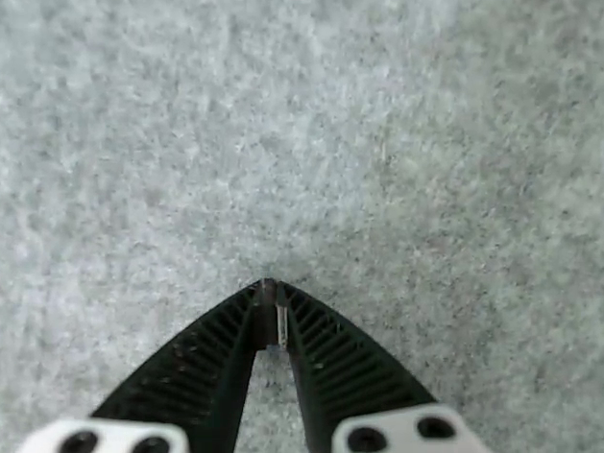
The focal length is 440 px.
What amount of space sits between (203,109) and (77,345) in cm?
7.3

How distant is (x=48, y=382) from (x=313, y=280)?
3.10 inches

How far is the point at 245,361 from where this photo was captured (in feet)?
0.344

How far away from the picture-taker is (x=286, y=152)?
0.115m

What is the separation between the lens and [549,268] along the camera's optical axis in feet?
0.392

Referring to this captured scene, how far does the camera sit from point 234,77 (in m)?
0.112

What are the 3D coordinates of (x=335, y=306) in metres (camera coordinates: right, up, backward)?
(0.009, -0.022, -0.120)

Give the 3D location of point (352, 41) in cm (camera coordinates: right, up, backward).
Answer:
(1.3, 4.7, -11.2)

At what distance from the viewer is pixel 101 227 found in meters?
0.116

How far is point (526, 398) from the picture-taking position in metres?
0.124

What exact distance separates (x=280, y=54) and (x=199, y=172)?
0.037 metres

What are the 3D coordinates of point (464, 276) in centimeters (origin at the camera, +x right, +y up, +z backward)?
(4.4, -1.4, -11.9)

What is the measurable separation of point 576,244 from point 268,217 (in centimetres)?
8.3

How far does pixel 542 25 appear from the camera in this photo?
0.367 feet

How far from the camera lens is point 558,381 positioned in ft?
0.405

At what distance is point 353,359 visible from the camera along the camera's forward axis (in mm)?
92

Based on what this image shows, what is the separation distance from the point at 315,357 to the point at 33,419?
87 mm

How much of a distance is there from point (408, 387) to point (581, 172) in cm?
7.7
